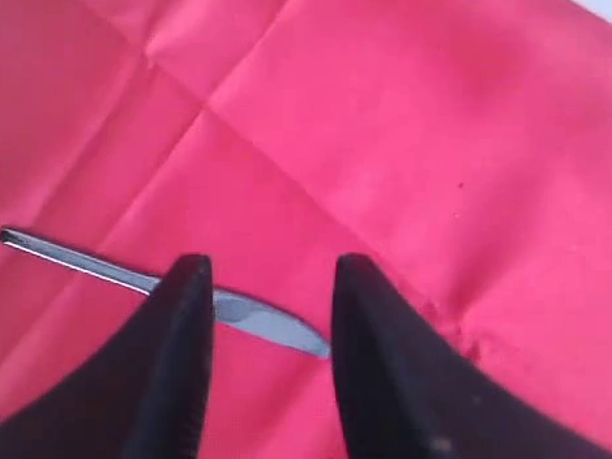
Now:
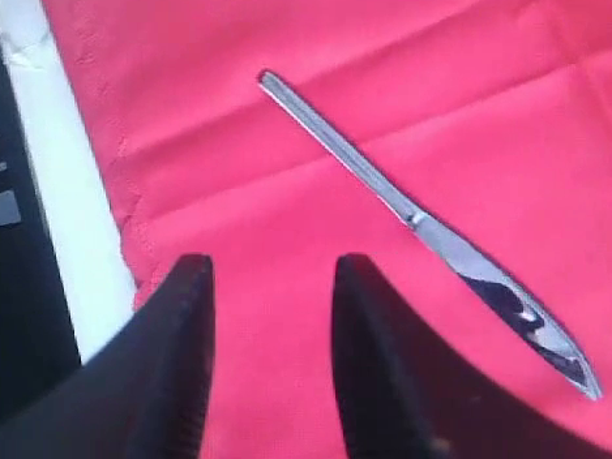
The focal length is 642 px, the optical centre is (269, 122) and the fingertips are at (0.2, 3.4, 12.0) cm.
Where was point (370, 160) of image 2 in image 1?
[107, 259]
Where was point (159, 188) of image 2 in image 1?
out of view
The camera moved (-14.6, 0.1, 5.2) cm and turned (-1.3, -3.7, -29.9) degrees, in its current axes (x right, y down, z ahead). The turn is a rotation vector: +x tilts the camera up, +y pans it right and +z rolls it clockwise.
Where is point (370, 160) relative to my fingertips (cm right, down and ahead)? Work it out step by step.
In image 1: (107, 259)
Lens distortion: small
Without the rotation = (107, 259) rotated by (1.3, 3.7, 29.9) degrees = (107, 156)
Disparity in x = 107 - 370 = -263 px
Pixels from centre = 107 - 269 = -162 px
Depth = (focal length * move right - pixels from centre * move ahead) / disparity = (642 * (-14.6) - (-162) * 5.2) / (-263) = (-9373.2 - (-842.4)) / (-263) = -8530.8 / (-263) = 32.4 cm
Right of the camera = (x - centre x) * depth / focal length = (370 - 269) * 32.4 / 642 = 5.1 cm
Down from the camera = (y - centre y) * depth / focal length = (160 - 122) * 32.4 / 642 = 1.9 cm
Offset = (right, down, depth) - fingertips = (5.1, 1.9, 32.4) - (0.2, 3.4, 12.0) = (4.9, -1.5, 20.4) cm
Between the fingers? no
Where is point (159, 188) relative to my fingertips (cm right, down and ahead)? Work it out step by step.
In image 1: out of view, so can't triangulate
Estimated depth ~ 35.8 cm
Right of the camera = (x - centre x) * depth / focal length = (159 - 269) * 35.8 / 642 = -6.1 cm
Down from the camera = (y - centre y) * depth / focal length = (188 - 122) * 35.8 / 642 = 3.7 cm
Offset = (right, down, depth) - fingertips = (-6.1, 3.7, 35.8) - (0.2, 3.4, 12.0) = (-6.3, 0.3, 23.8) cm
Between the fingers? no
